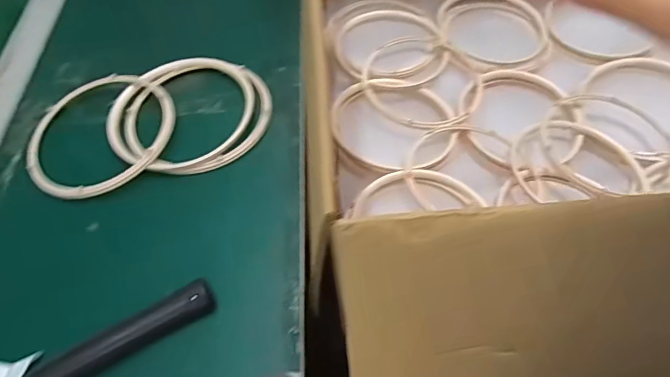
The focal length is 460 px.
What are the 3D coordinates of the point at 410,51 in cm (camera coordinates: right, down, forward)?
(9.5, -17.2, 57.9)

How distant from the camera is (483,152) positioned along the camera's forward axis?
49.4 centimetres

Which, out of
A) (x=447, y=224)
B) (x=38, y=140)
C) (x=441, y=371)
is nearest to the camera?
(x=447, y=224)

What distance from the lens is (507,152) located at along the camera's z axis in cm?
48.2

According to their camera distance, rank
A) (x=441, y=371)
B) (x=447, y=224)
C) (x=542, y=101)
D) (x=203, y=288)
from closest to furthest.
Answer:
(x=447, y=224)
(x=441, y=371)
(x=203, y=288)
(x=542, y=101)

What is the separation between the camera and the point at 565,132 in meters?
0.518

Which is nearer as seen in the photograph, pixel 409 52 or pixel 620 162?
pixel 620 162

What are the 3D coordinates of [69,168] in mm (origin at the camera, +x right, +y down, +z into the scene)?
(-239, -18, 416)

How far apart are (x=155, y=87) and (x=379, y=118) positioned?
23.5 centimetres

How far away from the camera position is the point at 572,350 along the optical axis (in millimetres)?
273

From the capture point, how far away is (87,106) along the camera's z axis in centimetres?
46.9

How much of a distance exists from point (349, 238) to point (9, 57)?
0.505 metres

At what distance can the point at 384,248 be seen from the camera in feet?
0.798

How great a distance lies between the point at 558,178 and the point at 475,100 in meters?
0.127

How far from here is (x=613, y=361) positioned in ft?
0.896

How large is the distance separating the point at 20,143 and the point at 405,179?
378 mm

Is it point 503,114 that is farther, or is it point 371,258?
point 503,114

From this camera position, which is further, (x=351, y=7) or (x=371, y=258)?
(x=351, y=7)

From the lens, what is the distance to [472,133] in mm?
500

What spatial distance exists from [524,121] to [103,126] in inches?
18.11

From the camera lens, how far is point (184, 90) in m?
0.474

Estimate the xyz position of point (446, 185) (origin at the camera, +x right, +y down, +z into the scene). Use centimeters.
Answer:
(11.0, -0.3, 45.6)

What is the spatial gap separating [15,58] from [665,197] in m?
0.620
